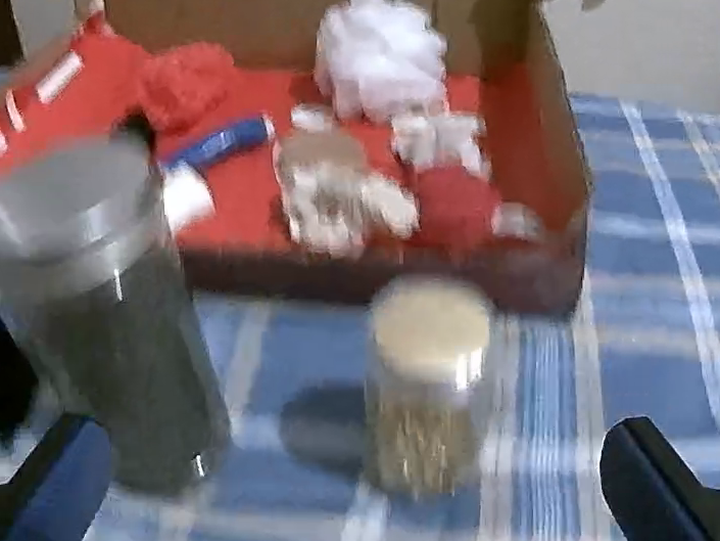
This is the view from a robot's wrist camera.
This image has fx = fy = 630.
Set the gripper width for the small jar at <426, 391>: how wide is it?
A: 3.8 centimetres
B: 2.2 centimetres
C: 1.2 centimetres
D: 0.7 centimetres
A
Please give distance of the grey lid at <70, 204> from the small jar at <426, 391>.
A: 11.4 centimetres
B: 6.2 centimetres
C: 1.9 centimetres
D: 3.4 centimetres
A
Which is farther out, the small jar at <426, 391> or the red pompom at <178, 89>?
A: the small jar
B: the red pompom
B
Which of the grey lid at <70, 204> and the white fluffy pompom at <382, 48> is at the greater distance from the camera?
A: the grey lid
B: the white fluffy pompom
B
